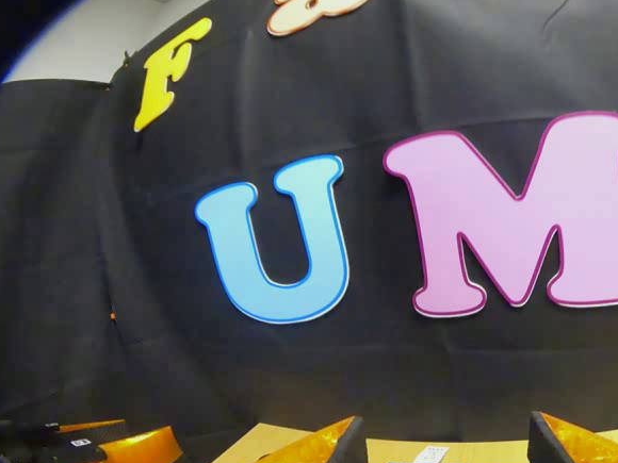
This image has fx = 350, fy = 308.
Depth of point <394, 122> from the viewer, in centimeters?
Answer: 48.4 centimeters
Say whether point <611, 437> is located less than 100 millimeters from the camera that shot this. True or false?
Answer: false
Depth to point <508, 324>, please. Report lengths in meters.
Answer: 0.412 meters
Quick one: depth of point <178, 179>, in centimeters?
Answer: 73.7 centimeters
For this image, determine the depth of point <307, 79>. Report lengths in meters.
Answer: 0.565 meters
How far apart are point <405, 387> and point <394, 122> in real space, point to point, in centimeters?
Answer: 50.4 centimeters
